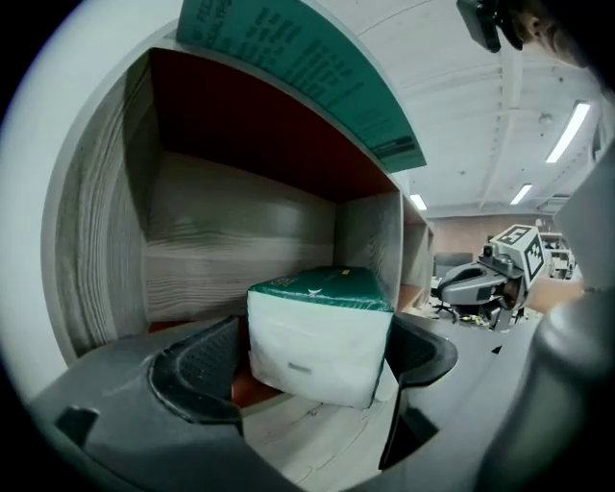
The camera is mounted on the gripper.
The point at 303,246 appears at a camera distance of 10 in.
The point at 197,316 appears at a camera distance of 6 in.
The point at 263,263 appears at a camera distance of 8 in.
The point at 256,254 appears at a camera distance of 8 in.
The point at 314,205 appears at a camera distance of 10 in.
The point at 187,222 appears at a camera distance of 5 in.
